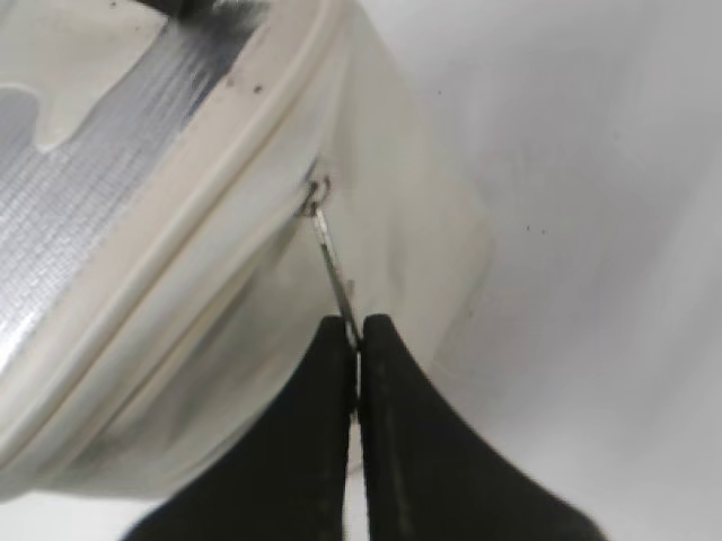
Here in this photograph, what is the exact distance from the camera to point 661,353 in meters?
0.166

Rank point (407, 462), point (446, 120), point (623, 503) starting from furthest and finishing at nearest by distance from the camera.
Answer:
point (446, 120) → point (623, 503) → point (407, 462)

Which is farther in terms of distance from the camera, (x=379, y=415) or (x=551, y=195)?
(x=551, y=195)

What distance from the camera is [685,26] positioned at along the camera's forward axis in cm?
18.7

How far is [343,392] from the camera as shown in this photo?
9.3 centimetres

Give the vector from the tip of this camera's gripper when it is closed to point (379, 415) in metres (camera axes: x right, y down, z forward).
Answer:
(0.004, -0.001, -0.039)

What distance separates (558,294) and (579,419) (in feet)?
0.129

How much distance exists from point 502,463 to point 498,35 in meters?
0.187

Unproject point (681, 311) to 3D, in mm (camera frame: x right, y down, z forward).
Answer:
(95, 18, 167)

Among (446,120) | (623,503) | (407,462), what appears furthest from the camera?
(446,120)

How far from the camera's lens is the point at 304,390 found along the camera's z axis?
8.9cm

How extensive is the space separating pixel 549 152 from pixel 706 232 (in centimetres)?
5.5

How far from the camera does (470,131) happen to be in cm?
21.1

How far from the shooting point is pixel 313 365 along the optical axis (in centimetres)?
9.6

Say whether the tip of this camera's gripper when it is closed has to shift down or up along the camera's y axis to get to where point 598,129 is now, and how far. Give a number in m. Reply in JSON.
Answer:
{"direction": "up", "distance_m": 0.067}

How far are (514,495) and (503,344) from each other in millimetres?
127

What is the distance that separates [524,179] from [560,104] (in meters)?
0.030

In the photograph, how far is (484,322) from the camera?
0.622ft

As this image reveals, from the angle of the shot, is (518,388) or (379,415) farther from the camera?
(518,388)

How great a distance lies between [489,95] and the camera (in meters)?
0.212

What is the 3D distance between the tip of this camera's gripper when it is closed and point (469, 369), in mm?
77

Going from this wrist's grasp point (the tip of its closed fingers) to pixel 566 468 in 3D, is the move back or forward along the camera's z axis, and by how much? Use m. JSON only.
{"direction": "forward", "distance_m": 0.046}

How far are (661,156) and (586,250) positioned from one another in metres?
0.039

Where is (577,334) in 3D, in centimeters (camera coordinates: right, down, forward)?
(6.8, 2.7, 17.7)

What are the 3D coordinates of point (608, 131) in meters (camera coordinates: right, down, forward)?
(0.083, -0.040, 0.189)

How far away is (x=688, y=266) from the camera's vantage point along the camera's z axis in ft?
0.555

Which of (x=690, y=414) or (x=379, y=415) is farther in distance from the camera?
(x=690, y=414)
